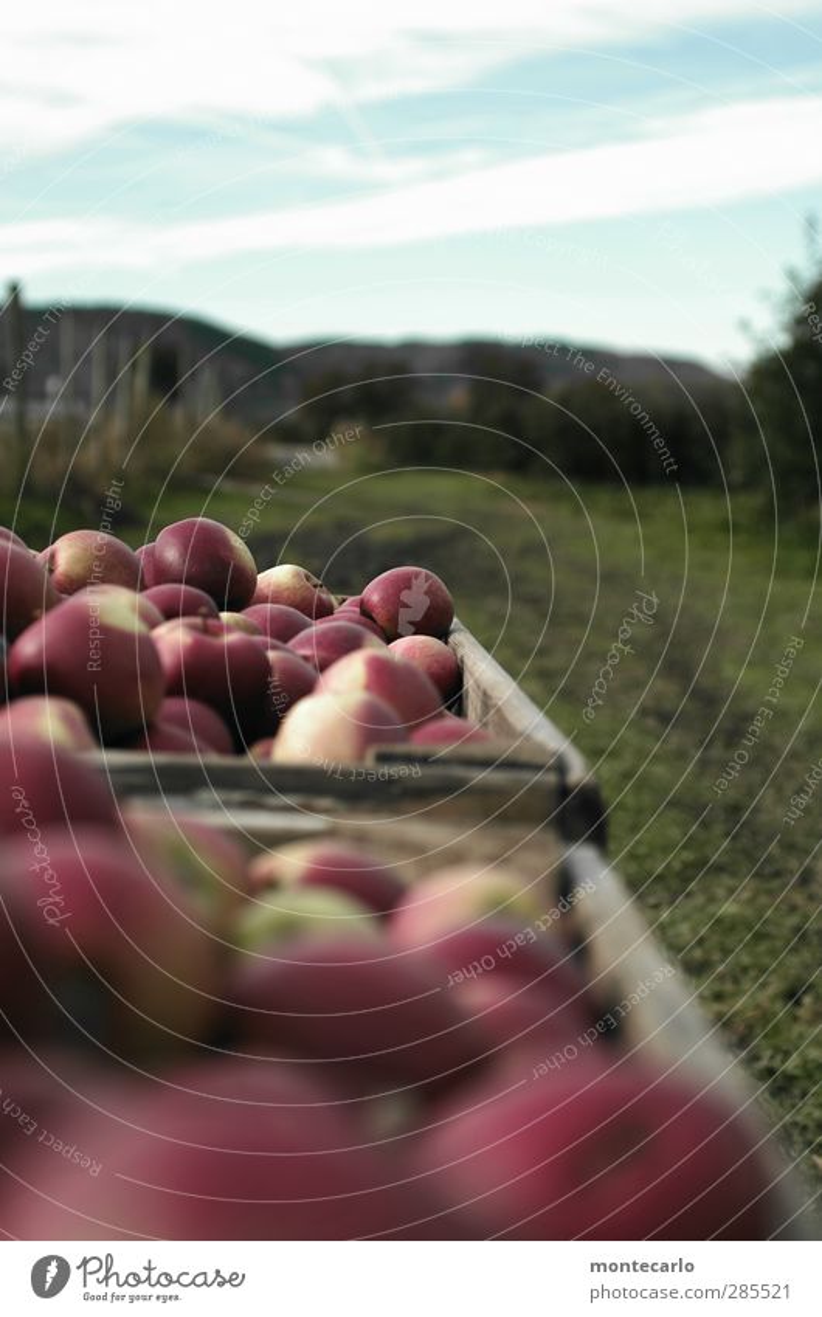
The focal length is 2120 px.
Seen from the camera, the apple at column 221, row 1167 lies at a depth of 17.4 inches.
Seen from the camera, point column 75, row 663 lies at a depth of 26.3 inches.
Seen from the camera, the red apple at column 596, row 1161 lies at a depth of 18.3 inches.
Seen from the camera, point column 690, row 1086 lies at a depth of 18.8 inches.
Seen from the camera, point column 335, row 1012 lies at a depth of 19.4 inches.
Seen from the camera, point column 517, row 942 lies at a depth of 20.9 inches.
